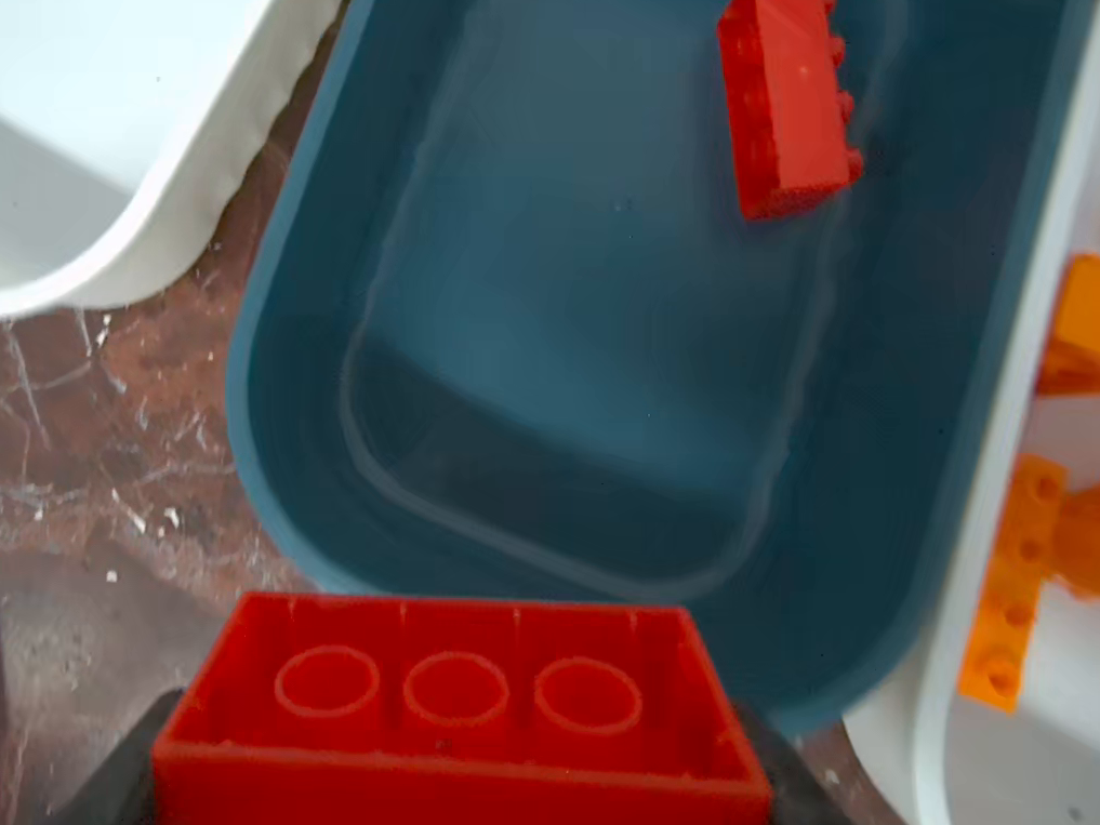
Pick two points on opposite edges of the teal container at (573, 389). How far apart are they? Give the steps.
Real size ≈ 16.5 cm
Edges: (335, 52), (1025, 262)
Size in the image = √((1025 - 335)² + (262 - 52)²) = 721 px
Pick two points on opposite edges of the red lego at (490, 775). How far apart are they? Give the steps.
Real size ≈ 6.0 cm
Edges: (152, 763), (768, 785)
Size in the image = √((768 - 152)² + (785 - 763)²) = 616 px
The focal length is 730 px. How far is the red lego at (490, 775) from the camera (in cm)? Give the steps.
Depth = focal length · real size / size in the image = 730 · 6.0 / 616 = 7.1 cm
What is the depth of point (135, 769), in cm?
7.8
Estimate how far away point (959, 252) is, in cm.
17.7
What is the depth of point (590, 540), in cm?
22.0
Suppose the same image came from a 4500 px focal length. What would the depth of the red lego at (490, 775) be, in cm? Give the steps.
Depth = focal length · real size / size in the image = 4500 · 6.0 / 616 = 43.8 cm
